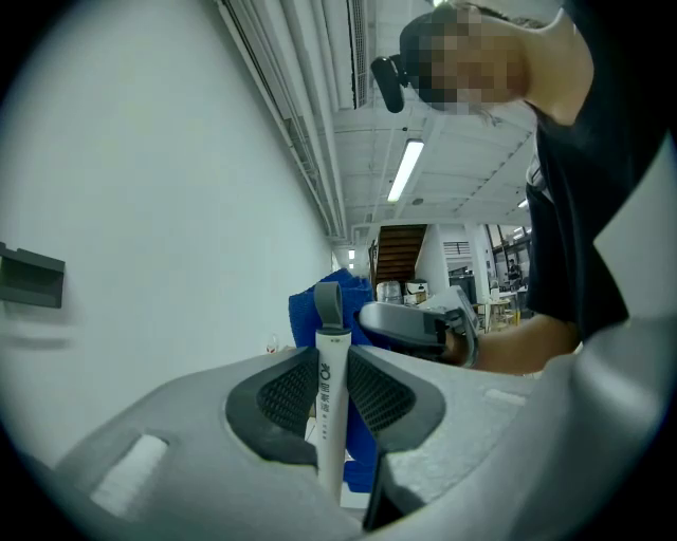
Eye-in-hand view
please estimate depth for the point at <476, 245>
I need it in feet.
9.8

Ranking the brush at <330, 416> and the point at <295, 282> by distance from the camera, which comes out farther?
point at <295, 282>

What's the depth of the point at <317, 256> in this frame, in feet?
9.0

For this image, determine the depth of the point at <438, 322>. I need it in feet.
0.4

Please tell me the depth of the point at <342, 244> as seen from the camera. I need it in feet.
13.4

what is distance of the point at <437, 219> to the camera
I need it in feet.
10.9

